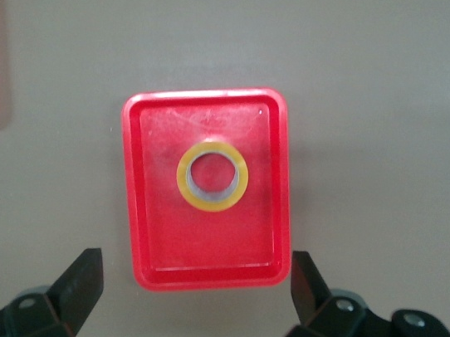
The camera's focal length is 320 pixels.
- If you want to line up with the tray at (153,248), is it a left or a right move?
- Left
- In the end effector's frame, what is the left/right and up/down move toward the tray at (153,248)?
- 10.5 cm to the left / 17.3 cm down
